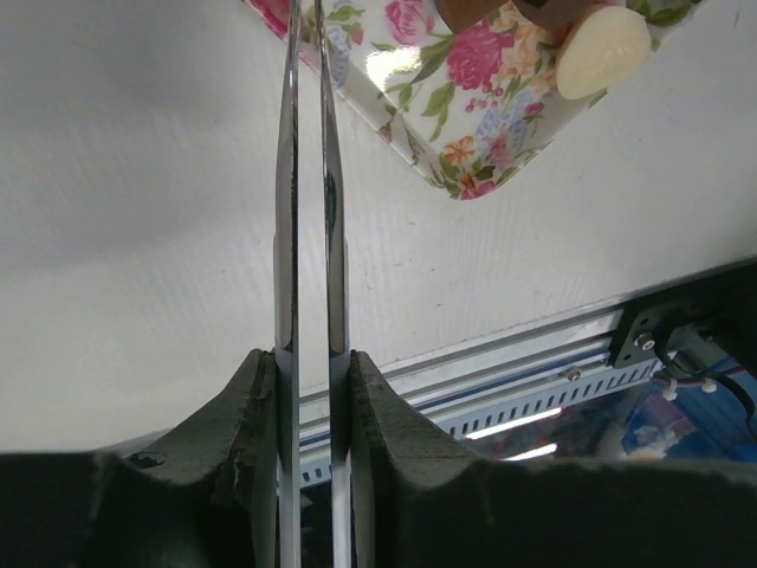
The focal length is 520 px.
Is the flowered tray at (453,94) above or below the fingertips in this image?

Above

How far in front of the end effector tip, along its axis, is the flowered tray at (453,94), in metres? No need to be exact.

About 0.11 m

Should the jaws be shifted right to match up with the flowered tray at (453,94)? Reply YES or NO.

YES

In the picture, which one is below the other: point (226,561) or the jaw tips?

Point (226,561)

